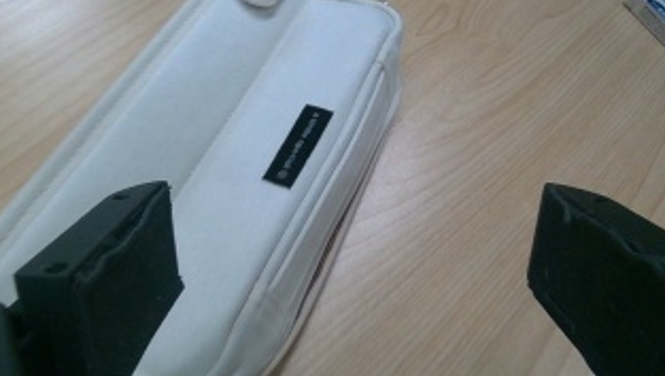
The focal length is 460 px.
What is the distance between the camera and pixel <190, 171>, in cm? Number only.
18.4

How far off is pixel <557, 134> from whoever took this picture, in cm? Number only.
25.5

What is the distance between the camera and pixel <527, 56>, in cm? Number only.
28.0

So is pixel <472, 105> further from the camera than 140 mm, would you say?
yes

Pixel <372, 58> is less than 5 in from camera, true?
no

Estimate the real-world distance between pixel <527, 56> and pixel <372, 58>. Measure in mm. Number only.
121

